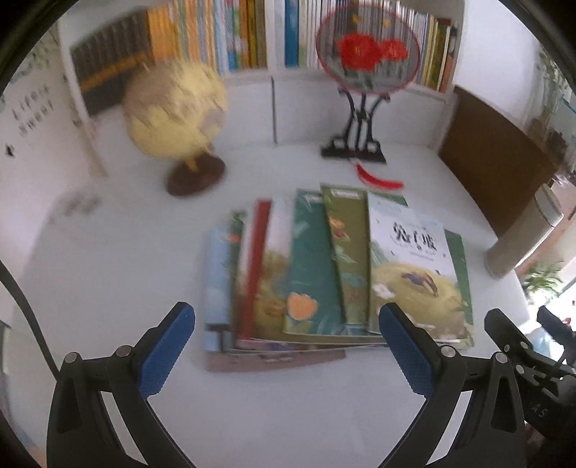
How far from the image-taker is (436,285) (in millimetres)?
253

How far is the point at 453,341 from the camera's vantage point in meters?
0.21

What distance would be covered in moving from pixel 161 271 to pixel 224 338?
15.1cm

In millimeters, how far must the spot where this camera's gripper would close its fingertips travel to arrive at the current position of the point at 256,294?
130

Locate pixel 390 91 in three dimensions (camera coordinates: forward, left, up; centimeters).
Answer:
(33.5, -21.1, 29.8)

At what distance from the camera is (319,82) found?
0.39 m

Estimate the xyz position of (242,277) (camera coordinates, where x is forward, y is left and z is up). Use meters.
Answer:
(0.276, 0.055, -0.048)

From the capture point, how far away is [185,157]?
338 millimetres

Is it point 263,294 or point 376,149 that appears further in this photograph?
point 376,149

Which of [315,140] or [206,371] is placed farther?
[315,140]

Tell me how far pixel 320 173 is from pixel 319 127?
14.8cm

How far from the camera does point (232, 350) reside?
22.7 cm

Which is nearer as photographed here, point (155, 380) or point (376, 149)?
point (155, 380)

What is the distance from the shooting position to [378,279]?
0.24 m

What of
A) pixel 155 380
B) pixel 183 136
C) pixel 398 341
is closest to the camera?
pixel 155 380

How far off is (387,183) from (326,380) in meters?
0.38

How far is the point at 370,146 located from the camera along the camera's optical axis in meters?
0.46

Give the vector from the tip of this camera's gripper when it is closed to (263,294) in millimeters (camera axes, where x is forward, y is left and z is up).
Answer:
(119, 25, -28)

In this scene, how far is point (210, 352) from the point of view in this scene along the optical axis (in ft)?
0.75

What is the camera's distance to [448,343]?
0.21 meters

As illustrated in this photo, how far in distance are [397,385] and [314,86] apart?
0.56m

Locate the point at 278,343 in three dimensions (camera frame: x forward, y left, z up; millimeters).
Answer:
(221, 7, -113)

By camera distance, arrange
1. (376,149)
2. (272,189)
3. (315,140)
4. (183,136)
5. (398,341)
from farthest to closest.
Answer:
(315,140), (376,149), (272,189), (183,136), (398,341)

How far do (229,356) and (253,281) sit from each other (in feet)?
0.32

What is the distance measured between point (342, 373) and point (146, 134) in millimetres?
416

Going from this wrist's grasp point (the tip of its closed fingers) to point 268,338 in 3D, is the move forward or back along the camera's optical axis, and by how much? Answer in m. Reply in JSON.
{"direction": "forward", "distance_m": 0.087}

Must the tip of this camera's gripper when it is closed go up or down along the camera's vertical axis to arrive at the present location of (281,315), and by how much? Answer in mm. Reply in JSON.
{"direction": "down", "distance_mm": 47}
